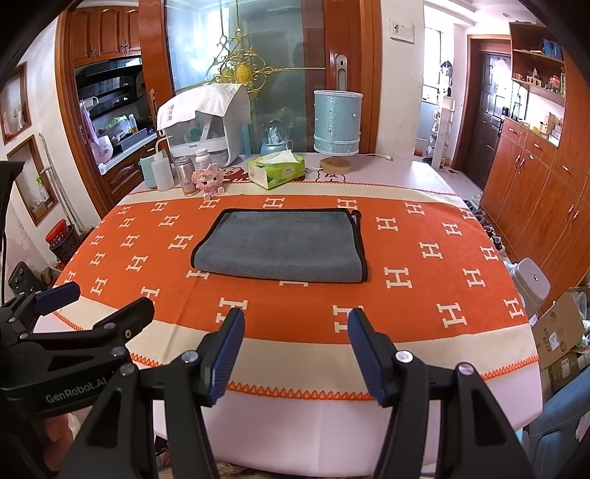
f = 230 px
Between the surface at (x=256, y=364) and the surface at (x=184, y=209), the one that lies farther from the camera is the surface at (x=184, y=209).
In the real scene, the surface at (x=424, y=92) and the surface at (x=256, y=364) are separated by 156 in, point to point.
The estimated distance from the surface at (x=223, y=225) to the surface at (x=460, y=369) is 18 in.
